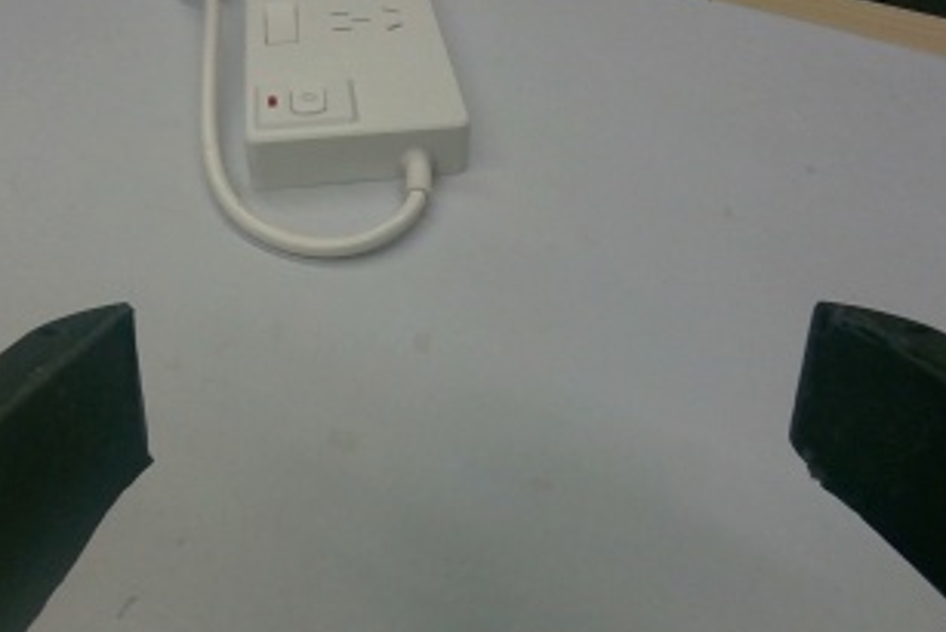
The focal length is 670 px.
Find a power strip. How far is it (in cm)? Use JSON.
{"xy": [352, 84], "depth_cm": 26.6}
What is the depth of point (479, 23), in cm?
34.2
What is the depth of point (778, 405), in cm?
21.0
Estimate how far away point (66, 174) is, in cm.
26.7
